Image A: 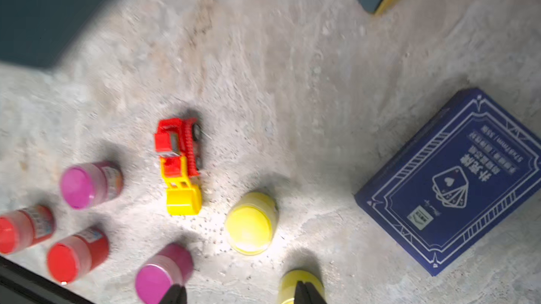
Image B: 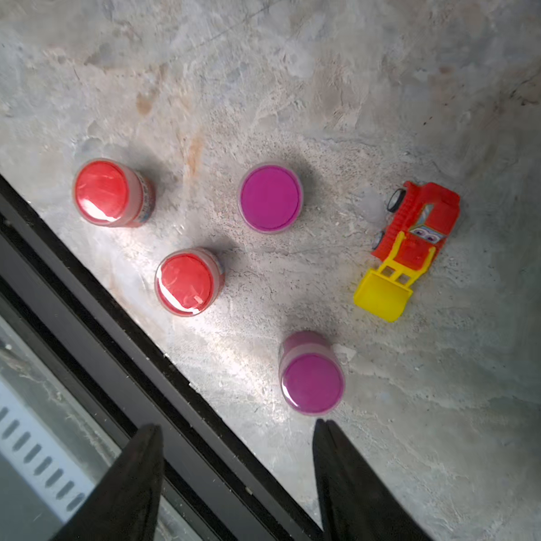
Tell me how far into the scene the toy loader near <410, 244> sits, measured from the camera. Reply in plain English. Maybe 15.5 cm.
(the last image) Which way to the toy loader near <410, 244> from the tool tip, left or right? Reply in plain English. Should be right.
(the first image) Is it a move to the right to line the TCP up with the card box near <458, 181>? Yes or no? Yes.
